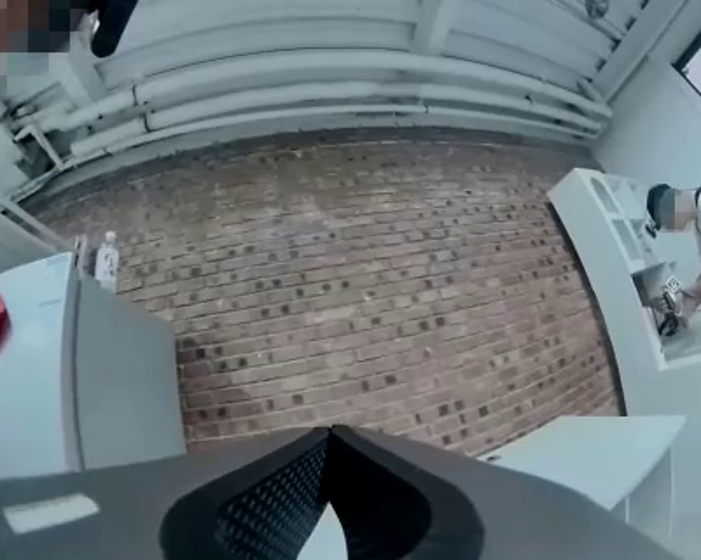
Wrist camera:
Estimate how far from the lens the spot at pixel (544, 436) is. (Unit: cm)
About 84 cm.

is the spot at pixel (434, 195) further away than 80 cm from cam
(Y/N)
Y.

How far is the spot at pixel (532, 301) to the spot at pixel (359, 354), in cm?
About 91 cm.

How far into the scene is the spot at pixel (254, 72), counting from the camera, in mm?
About 979 mm.

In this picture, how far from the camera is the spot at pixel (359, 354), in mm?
About 980 mm.

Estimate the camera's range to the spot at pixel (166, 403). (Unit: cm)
About 66 cm.

